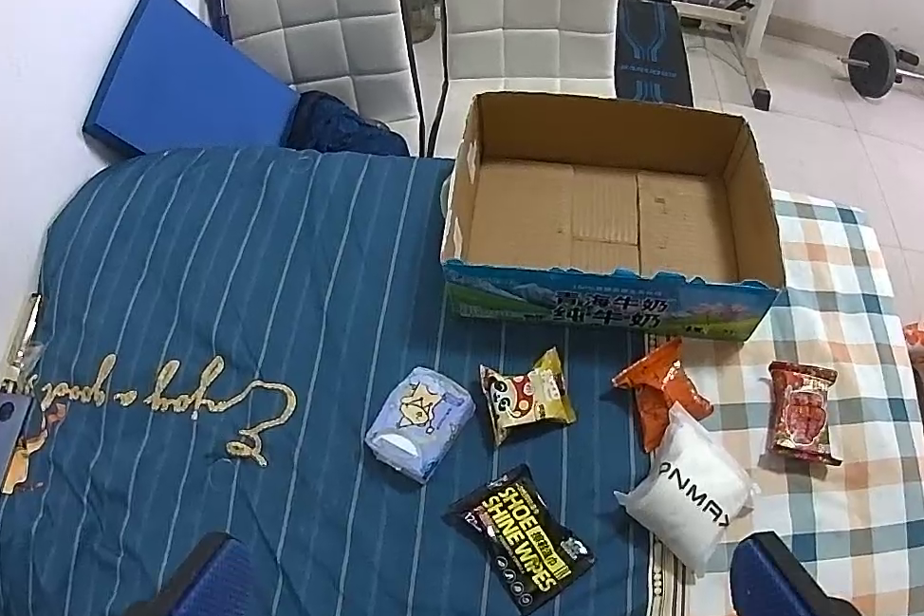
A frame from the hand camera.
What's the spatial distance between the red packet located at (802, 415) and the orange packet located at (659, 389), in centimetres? 15.9 cm
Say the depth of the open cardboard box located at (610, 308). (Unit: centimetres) 56.2 cm
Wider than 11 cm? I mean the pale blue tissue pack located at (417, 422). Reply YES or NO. NO
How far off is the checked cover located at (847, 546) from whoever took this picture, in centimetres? 48.8 cm
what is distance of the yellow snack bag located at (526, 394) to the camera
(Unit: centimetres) 53.8 cm
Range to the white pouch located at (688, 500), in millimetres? 472 mm
